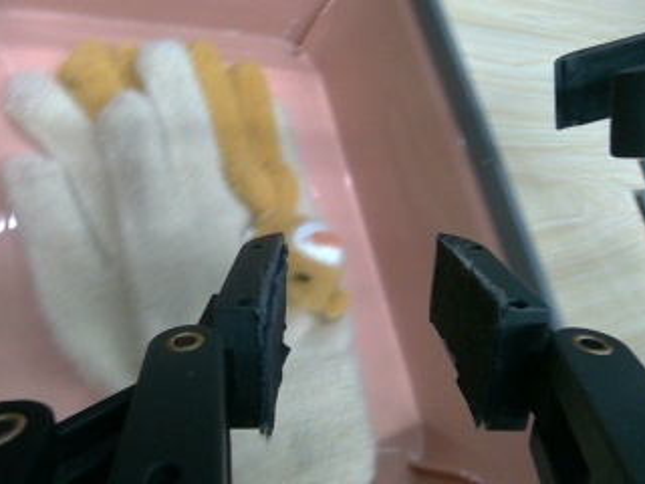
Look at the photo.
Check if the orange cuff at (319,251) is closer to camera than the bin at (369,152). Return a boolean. true
